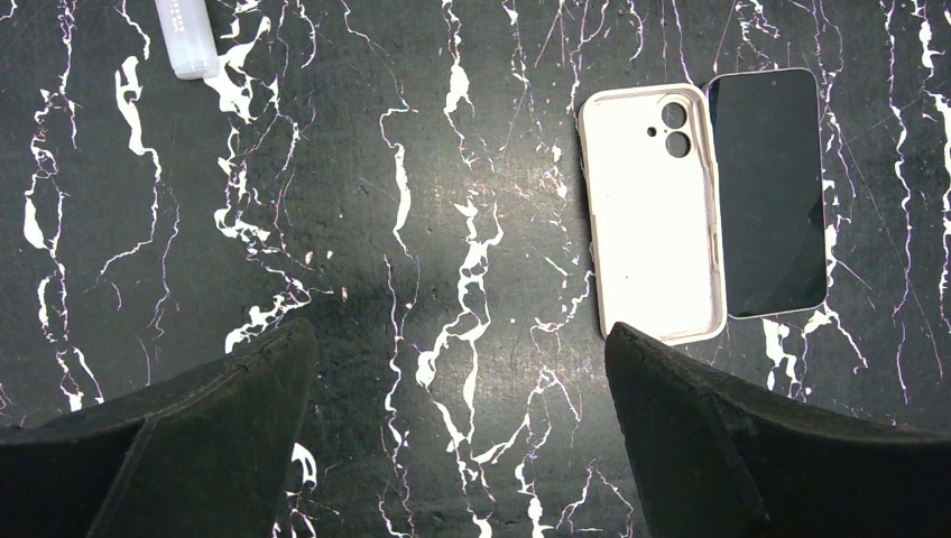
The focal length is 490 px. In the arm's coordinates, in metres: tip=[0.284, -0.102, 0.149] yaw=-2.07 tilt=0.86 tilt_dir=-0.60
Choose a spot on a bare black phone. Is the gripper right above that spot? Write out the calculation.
Bare black phone: pixel (773, 191)
Where the gripper would land: (436, 299)
Gap right in the image ≈ 0.200 m
Gap up in the image ≈ 0.063 m
Image right, in the arm's axes = (cos(yaw), sin(yaw)) = (cos(-2.07), sin(-2.07)) = (-0.479, -0.878)
Image up, in the arm's axes = (-sin(yaw), cos(yaw)) = (0.878, -0.479)
Move = gap right · image right + gap up · image up = 0.200 · (-0.479, -0.878) + 0.063 · (0.878, -0.479) = (-0.040, -0.206) m
Target = tip + move = (0.284, -0.102) + (-0.040, -0.206) = (0.244, -0.308) m
Length of the move = √((-0.040)² + (-0.206)²) = 0.210 m
Lined up (within 0.02 m)? 0.210 ≥ 0.02, so no
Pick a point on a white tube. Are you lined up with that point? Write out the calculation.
White tube: pixel (186, 37)
Where the gripper would land: (436, 299)
Gap right in the image ≈ -0.130 m
Gap up in the image ≈ 0.139 m
Image right, in the arm's axes = (cos(yaw), sin(yaw)) = (cos(-2.07), sin(-2.07)) = (-0.479, -0.878)
Image up, in the arm's axes = (-sin(yaw), cos(yaw)) = (0.878, -0.479)
Move = gap right · image right + gap up · image up = -0.130 · (-0.479, -0.878) + 0.139 · (0.878, -0.479) = (0.184, 0.048) m
Target = tip + move = (0.284, -0.102) + (0.184, 0.048) = (0.468, -0.054) m
Length of the move = √(0.184² + 0.048²) = 0.190 m
Lined up (within 0.02 m)? 0.190 ≥ 0.02, so no
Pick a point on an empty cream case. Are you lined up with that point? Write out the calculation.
Empty cream case: pixel (656, 214)
Where the gripper would land: (436, 299)
Gap right in the image ≈ 0.130 m
Gap up in the image ≈ 0.049 m
Image right, in the arm's axes = (cos(yaw), sin(yaw)) = (cos(-2.07), sin(-2.07)) = (-0.479, -0.878)
Image up, in the arm's axes = (-sin(yaw), cos(yaw)) = (0.878, -0.479)
Move = gap right · image right + gap up · image up = 0.130 · (-0.479, -0.878) + 0.049 · (0.878, -0.479) = (-0.019, -0.138) m
Target = tip + move = (0.284, -0.102) + (-0.019, -0.138) = (0.265, -0.240) m
Length of the move = √((-0.019)² + (-0.138)²) = 0.139 m
Lined up (within 0.02 m)? 0.139 ≥ 0.02, so no
